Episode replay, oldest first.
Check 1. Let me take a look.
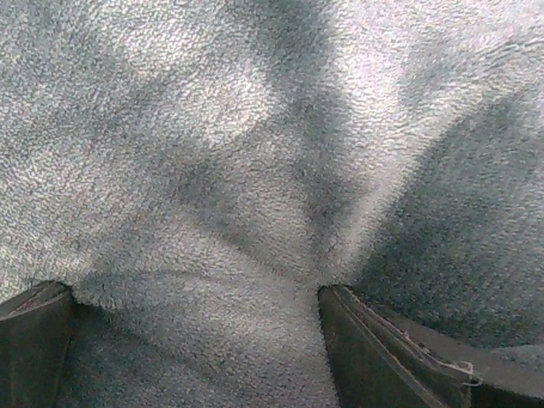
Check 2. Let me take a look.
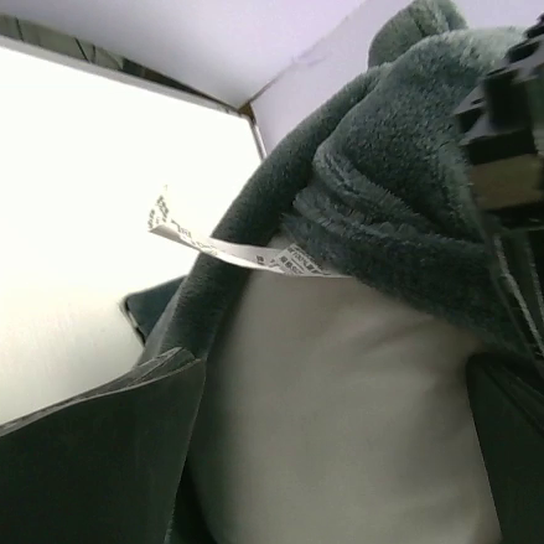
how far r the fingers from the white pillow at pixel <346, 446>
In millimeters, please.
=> roughly 26 millimeters
